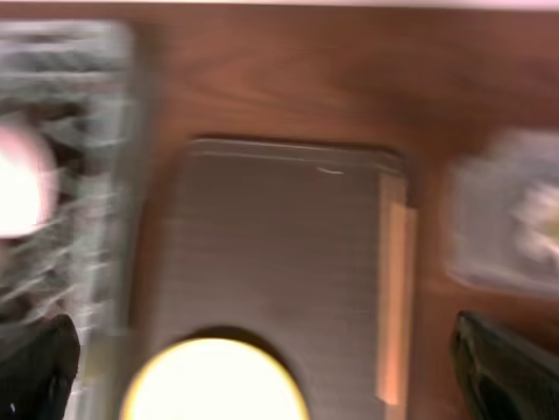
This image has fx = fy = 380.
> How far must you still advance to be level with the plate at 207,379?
about 222 mm
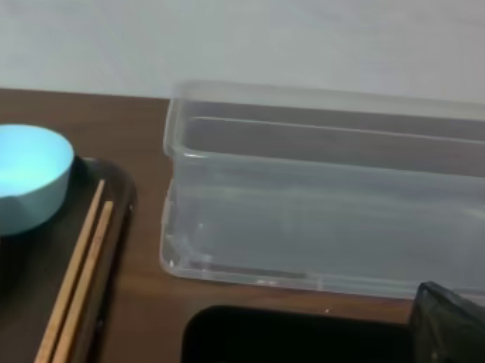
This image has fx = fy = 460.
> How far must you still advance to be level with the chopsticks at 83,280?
about 181 mm
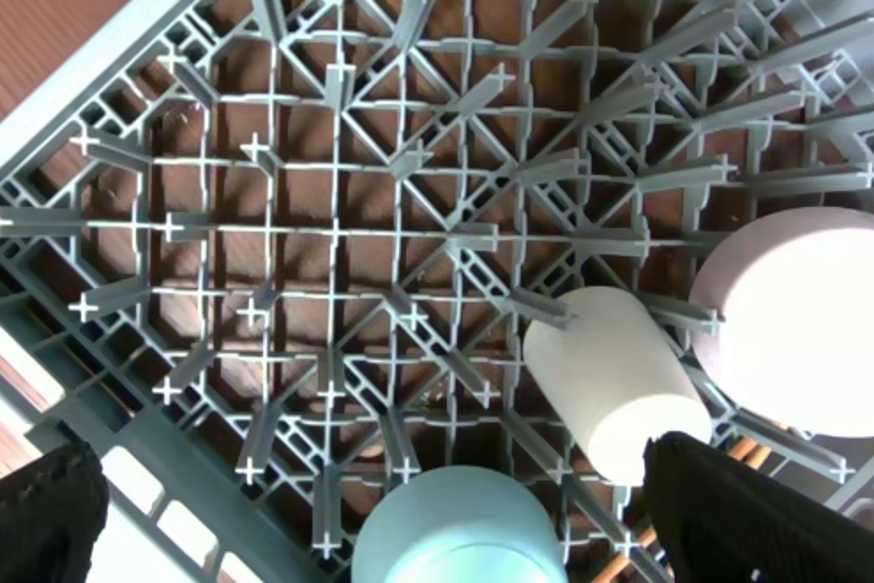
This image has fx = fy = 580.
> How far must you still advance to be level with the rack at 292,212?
about 253 mm
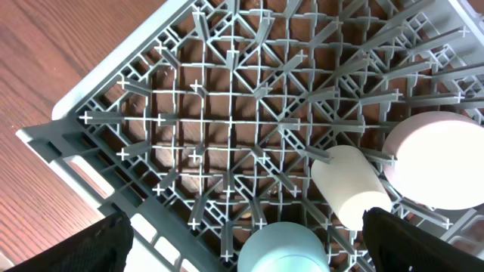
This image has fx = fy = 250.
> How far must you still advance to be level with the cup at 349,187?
about 144 mm
